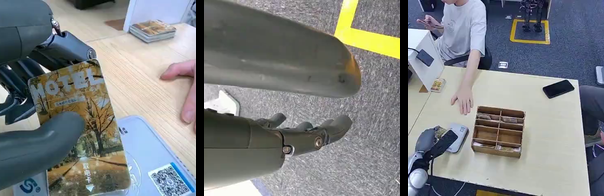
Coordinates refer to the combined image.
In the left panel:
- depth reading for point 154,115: 0.20 metres
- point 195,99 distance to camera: 0.21 metres
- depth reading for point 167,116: 0.20 metres
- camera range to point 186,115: 0.20 metres
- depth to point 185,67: 0.26 metres
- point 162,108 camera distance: 0.21 metres
